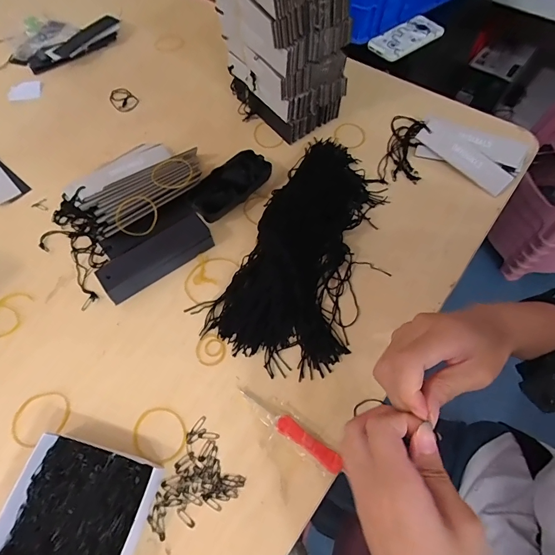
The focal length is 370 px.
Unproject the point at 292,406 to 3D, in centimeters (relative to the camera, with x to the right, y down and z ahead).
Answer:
(1.4, 12.0, 34.6)

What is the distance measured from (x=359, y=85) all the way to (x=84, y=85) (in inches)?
17.21

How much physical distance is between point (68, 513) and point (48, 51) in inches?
26.06

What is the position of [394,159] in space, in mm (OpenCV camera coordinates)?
(154, -155, 487)

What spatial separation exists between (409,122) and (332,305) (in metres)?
0.31

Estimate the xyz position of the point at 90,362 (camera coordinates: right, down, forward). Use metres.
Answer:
(-0.185, 0.084, 0.365)

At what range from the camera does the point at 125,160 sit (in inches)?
18.69

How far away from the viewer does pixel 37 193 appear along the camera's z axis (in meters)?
0.48

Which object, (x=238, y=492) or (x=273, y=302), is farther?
(x=273, y=302)

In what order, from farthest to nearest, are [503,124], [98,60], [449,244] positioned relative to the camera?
[98,60] → [503,124] → [449,244]

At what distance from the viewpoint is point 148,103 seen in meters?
0.56

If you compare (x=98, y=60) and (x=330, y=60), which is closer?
(x=330, y=60)

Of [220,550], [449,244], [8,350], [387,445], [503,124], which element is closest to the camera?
[387,445]

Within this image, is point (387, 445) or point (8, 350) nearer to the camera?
point (387, 445)

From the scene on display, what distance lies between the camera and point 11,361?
1.219 ft

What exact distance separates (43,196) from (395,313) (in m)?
0.46

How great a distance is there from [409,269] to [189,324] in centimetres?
24.7

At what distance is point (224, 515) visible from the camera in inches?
12.02

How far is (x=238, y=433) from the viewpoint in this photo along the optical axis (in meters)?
0.33

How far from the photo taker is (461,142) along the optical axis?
18.43 inches

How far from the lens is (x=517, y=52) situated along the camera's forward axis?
1.22 metres

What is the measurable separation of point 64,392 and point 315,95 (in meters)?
0.45

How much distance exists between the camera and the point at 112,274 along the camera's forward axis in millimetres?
388
